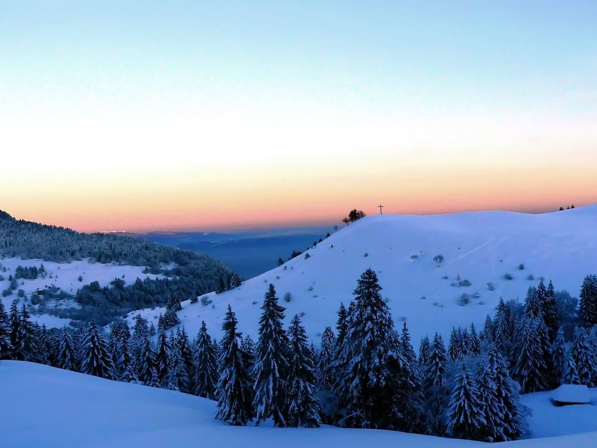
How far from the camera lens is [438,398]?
29.8 m

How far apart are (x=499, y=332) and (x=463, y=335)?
8.15m

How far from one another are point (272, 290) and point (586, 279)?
4874 cm

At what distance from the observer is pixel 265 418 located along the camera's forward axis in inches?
853

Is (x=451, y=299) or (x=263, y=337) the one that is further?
(x=451, y=299)

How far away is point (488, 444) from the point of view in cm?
1196

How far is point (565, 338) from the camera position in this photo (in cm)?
5058

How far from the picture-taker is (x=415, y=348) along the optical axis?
54.6 meters

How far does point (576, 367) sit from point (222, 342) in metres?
37.7

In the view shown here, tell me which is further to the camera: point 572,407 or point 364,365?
point 572,407

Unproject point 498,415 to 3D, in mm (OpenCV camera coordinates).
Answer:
(13394, 12901, 25486)

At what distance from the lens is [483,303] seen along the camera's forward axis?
62.7 meters

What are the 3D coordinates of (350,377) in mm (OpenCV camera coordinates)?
(2798, 8280, 20175)

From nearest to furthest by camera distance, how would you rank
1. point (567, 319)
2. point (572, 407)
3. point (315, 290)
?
point (572, 407) < point (567, 319) < point (315, 290)

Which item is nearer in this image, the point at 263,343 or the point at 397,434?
the point at 397,434

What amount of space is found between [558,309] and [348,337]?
149 feet

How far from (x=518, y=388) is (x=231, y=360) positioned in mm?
20173

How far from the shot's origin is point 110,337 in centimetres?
5581

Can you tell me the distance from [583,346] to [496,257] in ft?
132

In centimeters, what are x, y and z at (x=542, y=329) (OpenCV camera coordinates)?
(2758, 1194, 4310)

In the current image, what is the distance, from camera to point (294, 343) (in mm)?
21259

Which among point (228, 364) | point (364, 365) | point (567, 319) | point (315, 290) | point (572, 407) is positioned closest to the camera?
point (364, 365)

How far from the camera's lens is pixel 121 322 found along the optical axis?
58603 mm
